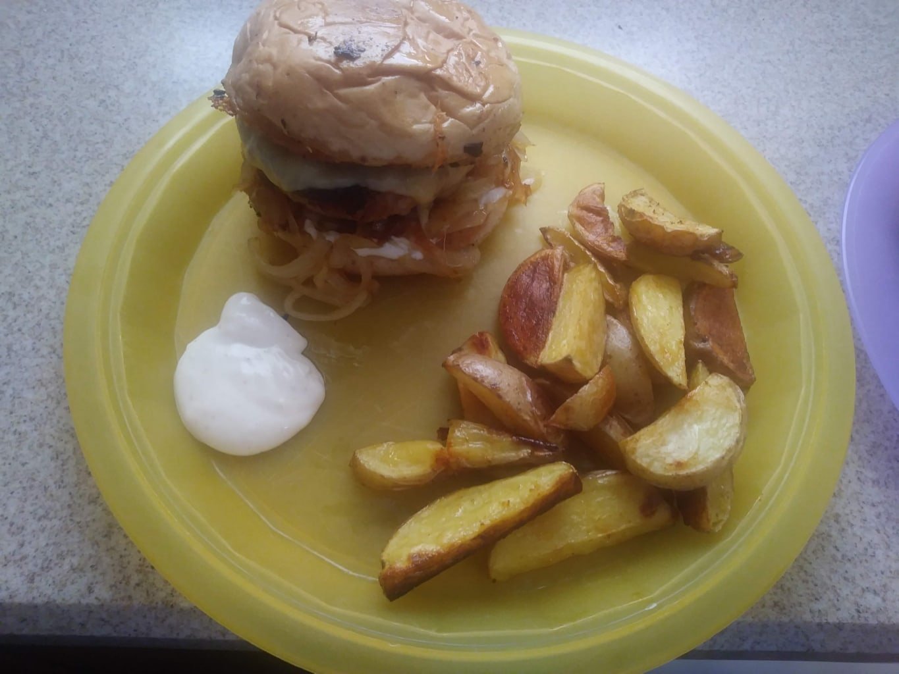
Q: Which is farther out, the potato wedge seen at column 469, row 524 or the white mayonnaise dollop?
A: the white mayonnaise dollop
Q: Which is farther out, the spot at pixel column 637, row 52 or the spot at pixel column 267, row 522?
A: the spot at pixel column 637, row 52
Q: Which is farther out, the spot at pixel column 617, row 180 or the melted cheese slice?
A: the spot at pixel column 617, row 180
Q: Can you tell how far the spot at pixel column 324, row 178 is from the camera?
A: 30.1 cm
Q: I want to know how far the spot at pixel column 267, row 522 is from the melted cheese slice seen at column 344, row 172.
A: 11.7 cm
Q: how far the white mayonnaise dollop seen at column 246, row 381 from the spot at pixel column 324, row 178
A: 7.3 cm
